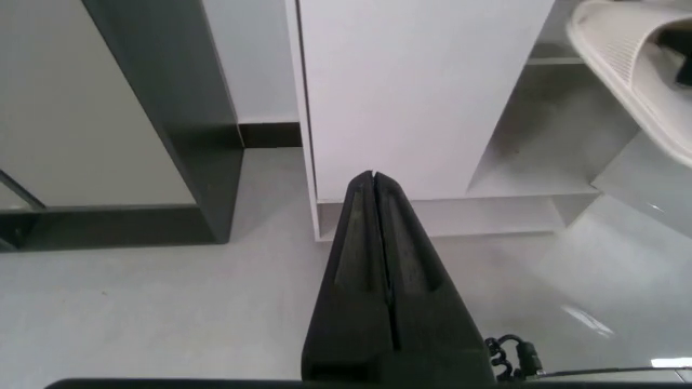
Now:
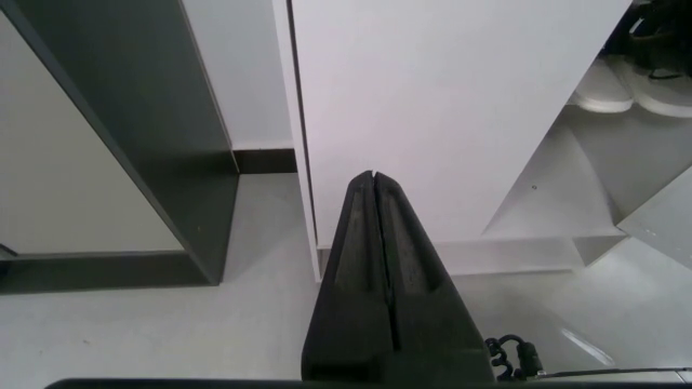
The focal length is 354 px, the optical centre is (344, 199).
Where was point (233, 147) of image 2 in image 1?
[238, 121]
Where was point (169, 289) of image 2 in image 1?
[180, 248]
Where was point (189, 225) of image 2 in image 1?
[201, 181]
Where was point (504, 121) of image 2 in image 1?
[477, 72]
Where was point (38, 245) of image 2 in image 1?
[66, 199]
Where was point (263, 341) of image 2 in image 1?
[267, 293]
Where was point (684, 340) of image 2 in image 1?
[655, 292]
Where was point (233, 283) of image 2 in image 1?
[239, 243]
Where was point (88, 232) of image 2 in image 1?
[111, 185]
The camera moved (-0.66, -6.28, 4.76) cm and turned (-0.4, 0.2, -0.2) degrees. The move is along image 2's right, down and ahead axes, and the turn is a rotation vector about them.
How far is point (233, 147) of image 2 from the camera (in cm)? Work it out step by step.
Match in image 1: (238, 121)
Lens distortion: small
Corrected for the turn = (238, 121) rotated by (0.4, -0.2, 0.2) degrees = (237, 118)
Shift in y = 118 − 147 = -29 px
Pixels from centre = 118 − 199 = -81 px
Depth = (focal length × move down − pixels from centre × move ahead) / shift = (354 × (-6.28) − (-81) × 4.76) / (-29) = (-2223.12 − (-385.56)) / (-29) = -1837.56 / (-29) = 63.4 cm
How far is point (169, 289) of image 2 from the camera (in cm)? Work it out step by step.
Match in image 1: (180, 248)
Lens distortion: small
Corrected for the turn = (180, 248) rotated by (0.4, -0.2, 0.2) degrees = (178, 245)
Shift in y = 245 − 289 = -44 px
Pixels from centre = 245 − 199 = 46 px
Depth = (focal length × move down − pixels from centre × move ahead) / shift = (354 × (-6.28) − 46 × 4.76) / (-44) = (-2223.12 − 218.96) / (-44) = -2442.08 / (-44) = 55.5 cm
